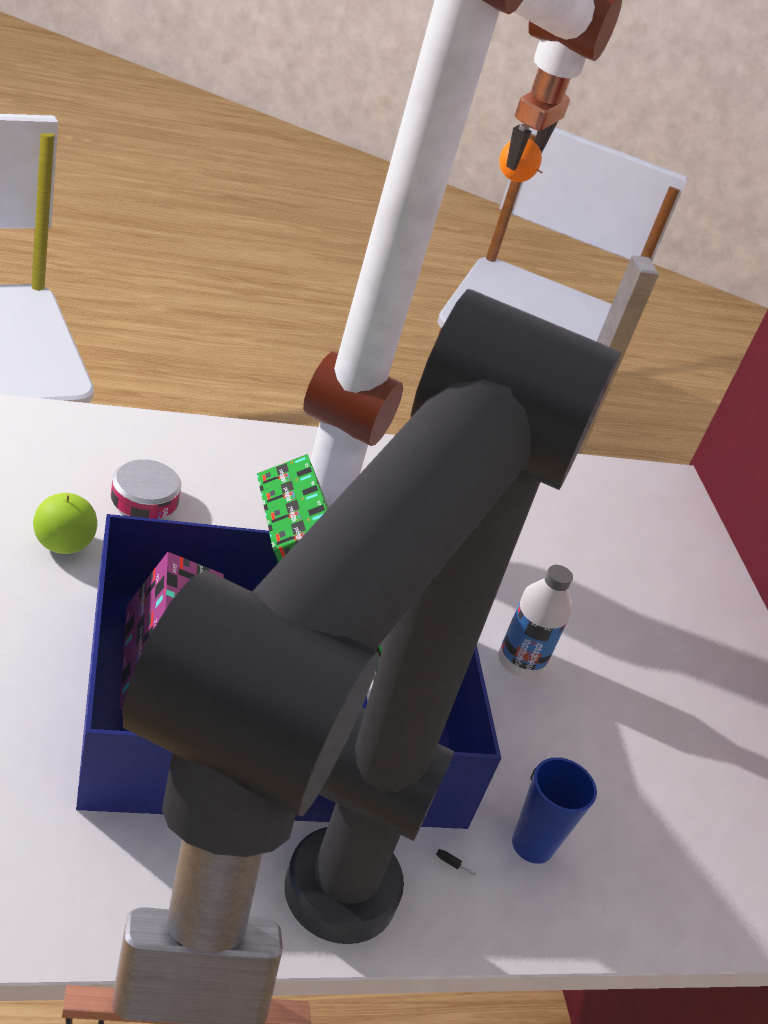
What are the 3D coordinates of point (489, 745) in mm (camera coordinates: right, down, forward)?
(106, 235, 1225)

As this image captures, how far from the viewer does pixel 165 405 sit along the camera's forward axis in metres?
3.222

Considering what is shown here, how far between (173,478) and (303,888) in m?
0.589

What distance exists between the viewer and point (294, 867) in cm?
115.0

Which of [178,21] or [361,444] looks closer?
[361,444]

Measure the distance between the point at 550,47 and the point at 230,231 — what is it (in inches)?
100.35

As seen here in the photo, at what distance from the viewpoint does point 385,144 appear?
4.681 m

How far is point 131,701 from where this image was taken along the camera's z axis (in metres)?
0.551

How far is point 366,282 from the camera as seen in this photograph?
137.2 cm

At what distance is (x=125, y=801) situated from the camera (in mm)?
1181

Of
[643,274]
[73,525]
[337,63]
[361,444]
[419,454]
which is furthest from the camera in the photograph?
[337,63]

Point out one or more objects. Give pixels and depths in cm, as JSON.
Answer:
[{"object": "can", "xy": [145, 489], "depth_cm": 150.4}, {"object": "bottle", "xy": [537, 624], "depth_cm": 140.6}]

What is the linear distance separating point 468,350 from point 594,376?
6.9 centimetres

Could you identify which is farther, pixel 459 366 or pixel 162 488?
pixel 162 488

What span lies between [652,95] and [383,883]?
12.127 ft

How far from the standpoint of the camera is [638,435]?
11.990 feet

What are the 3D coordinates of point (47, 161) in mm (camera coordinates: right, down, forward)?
(-683, -711, 2471)

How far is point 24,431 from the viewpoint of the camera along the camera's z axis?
158.7cm
